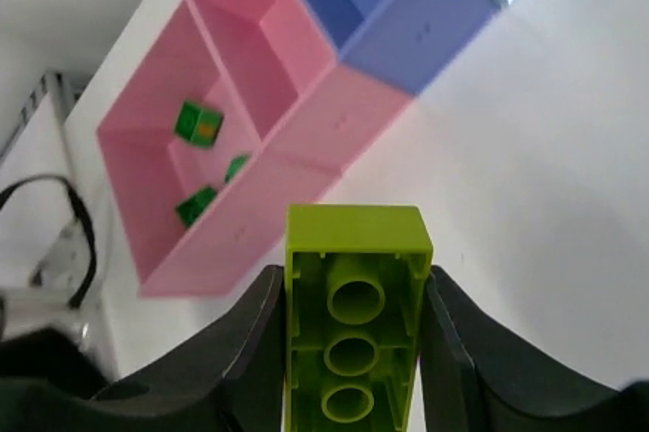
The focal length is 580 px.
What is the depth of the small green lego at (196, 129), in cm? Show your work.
Actual span: about 3.1 cm
Opposite edges: (192, 143), (204, 106)
Span in pixels = sqrt((204 - 192)^2 + (143 - 106)^2) = 39 px
Depth = focal length * actual span / span in pixels = 580 * 3.1 / 39 = 46.1 cm
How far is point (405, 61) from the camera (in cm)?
34.0
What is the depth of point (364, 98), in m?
0.35
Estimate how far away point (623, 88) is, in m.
0.29
